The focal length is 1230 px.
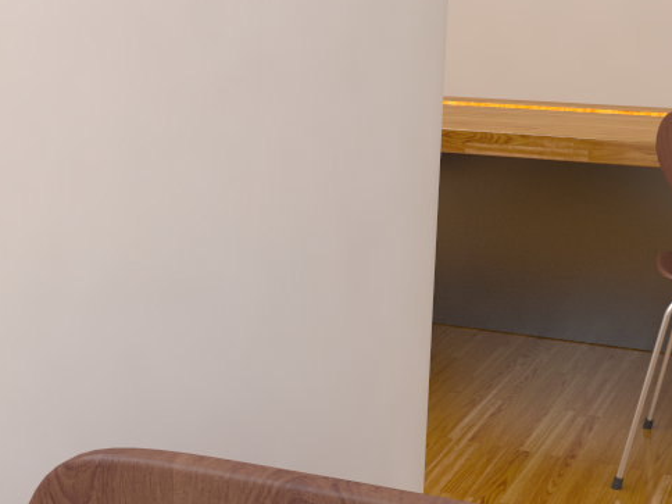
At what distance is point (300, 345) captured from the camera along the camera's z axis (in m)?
0.68

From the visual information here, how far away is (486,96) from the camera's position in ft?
16.5

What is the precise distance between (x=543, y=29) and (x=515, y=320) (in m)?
1.97

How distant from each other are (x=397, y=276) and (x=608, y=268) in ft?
8.22

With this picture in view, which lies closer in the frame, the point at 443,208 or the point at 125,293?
the point at 125,293

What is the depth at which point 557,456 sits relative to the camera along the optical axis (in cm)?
241

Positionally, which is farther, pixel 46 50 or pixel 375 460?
pixel 375 460

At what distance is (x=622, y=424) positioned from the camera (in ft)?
8.54

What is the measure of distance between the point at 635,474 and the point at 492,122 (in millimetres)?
780

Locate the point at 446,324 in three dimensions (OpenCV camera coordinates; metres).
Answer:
(0.30, 0.20, 3.36)

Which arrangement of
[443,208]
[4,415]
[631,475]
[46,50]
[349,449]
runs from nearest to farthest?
[46,50], [4,415], [349,449], [631,475], [443,208]

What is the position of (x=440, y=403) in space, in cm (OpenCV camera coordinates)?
(23, 33, 270)

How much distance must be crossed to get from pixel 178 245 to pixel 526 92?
4.47 m

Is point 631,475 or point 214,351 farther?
point 631,475

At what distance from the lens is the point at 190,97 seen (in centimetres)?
62

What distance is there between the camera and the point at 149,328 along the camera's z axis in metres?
0.64

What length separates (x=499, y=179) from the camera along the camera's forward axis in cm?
322

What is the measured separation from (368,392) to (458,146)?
1.80 metres

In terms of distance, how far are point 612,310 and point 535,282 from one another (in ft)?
0.69

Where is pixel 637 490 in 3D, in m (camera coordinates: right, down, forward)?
(0.55, 0.44, 2.25)

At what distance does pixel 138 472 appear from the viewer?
48cm

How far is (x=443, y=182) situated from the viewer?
328 cm

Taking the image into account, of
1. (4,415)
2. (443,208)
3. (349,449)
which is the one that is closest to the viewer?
(4,415)
